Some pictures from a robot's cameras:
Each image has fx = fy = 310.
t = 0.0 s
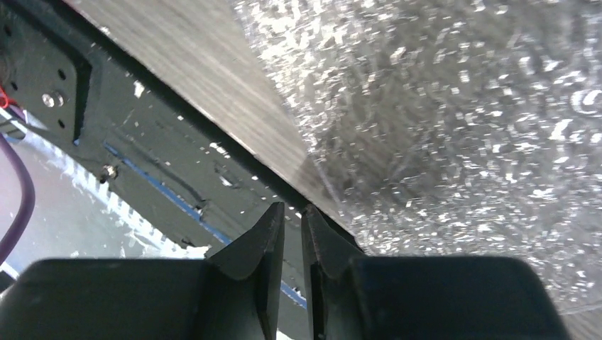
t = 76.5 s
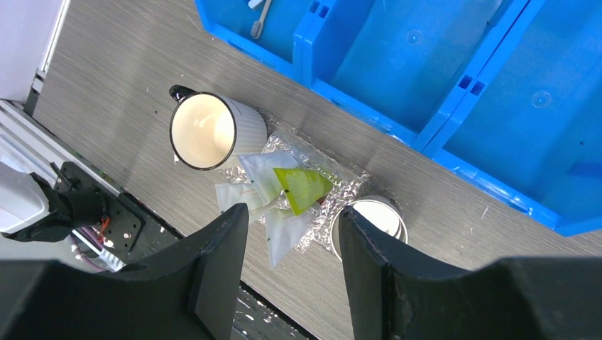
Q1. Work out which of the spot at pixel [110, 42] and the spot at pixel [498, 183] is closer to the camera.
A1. The spot at pixel [498, 183].

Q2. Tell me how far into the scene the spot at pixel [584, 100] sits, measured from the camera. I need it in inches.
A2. Approx. 12.4 inches.

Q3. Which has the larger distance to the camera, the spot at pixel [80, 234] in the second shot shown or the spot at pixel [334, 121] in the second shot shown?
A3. The spot at pixel [80, 234] in the second shot shown.

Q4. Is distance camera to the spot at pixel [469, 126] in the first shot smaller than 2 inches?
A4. No.

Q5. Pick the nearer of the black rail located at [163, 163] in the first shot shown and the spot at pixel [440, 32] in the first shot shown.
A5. The spot at pixel [440, 32] in the first shot shown.

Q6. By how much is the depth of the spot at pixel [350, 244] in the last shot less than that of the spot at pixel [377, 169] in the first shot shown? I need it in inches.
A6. 0.8 inches.

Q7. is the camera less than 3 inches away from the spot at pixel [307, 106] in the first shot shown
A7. No.

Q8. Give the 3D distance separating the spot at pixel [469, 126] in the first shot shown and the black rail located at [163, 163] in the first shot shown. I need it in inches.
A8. Approx. 6.6 inches.

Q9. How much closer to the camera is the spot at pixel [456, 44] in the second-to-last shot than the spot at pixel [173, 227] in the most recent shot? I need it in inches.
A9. 15.9 inches.

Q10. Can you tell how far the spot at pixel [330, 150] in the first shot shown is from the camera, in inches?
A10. Approx. 5.5 inches.

